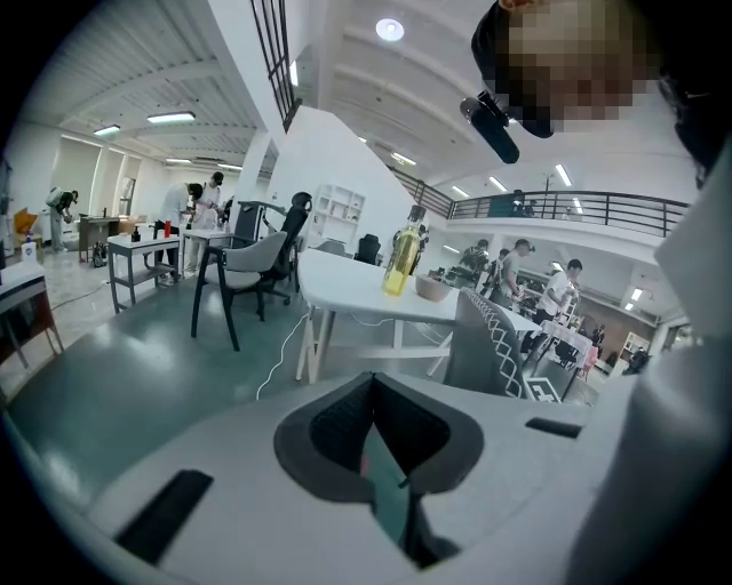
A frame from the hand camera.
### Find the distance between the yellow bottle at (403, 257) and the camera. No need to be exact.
Around 35 cm.

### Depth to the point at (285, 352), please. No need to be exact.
Around 106 cm.

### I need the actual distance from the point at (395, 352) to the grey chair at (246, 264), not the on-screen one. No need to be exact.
Around 89 cm.

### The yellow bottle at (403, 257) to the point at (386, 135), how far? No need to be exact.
Around 801 cm.

